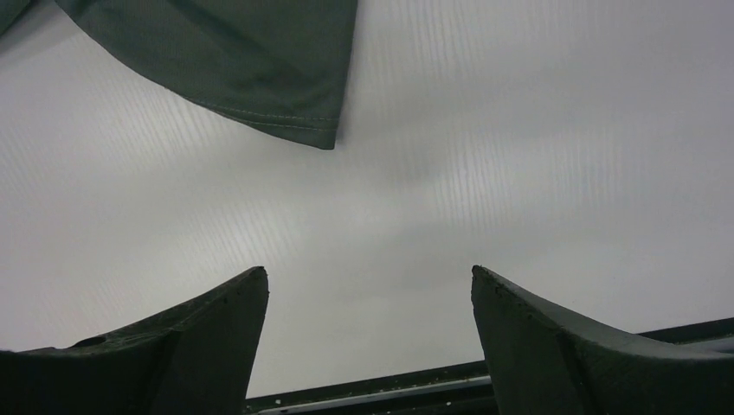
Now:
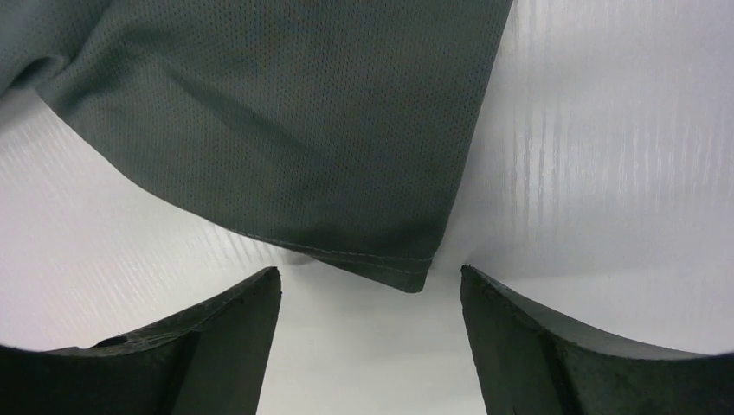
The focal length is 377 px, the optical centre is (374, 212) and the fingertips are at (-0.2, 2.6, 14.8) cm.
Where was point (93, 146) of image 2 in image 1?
[97, 40]
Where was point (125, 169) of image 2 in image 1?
[119, 55]
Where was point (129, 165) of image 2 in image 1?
[122, 51]
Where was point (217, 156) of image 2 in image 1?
[186, 44]
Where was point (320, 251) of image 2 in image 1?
[257, 115]
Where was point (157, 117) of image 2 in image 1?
[144, 16]
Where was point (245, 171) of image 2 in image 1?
[205, 54]
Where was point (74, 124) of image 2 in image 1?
[82, 24]
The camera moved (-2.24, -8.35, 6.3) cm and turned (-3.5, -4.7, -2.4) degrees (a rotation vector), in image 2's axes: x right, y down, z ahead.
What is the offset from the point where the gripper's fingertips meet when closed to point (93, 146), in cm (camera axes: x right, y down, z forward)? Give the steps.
In image 1: (97, 40)
Lens distortion: small
Corrected for the turn = (97, 40) rotated by (3.5, 4.7, 2.4) degrees = (142, 11)
Shift in y = 11 − 146 = -135 px
Pixels from centre = 11 − 212 = -201 px
Depth = (focal length × move down − pixels from centre × move ahead) ÷ shift = (377 × (-8.35) − (-201) × 6.3) ÷ (-135) = (-3147.95 − (-1266.3)) ÷ (-135) = -1881.65 ÷ (-135) = 13.9 cm
Right of the camera ≈ -10.5 cm
Down from the camera ≈ -2.5 cm
From the fingertips = (right, down, depth) − fingertips = (-10.5, -2.5, 13.9) − (-0.2, 2.6, 14.8) = (-10.3, -5.1, -0.9) cm
Between the fingers? no
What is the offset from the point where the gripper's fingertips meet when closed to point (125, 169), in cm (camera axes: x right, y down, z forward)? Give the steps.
In image 1: (119, 55)
Lens distortion: small
Corrected for the turn = (119, 55) rotated by (3.5, 4.7, 2.4) degrees = (162, 26)
Shift in y = 26 − 169 = -143 px
Pixels from centre = 26 − 212 = -186 px
Depth = (focal length × move down − pixels from centre × move ahead) ÷ shift = (377 × (-8.35) − (-186) × 6.3) ÷ (-143) = (-3147.95 − (-1171.8)) ÷ (-143) = -1976.15 ÷ (-143) = 13.8 cm
Right of the camera = (x − centre x) × depth ÷ focal length = (125 − 374) × 13.8 ÷ 377 = -9.1 cm
Down from the camera = (y − centre y) × depth ÷ focal length = (169 − 212) × 13.8 ÷ 377 = -1.6 cm
From the fingertips = (right, down, depth) − fingertips = (-9.1, -1.6, 13.8) − (-0.2, 2.6, 14.8) = (-8.9, -4.2, -1.0) cm
Between the fingers? no
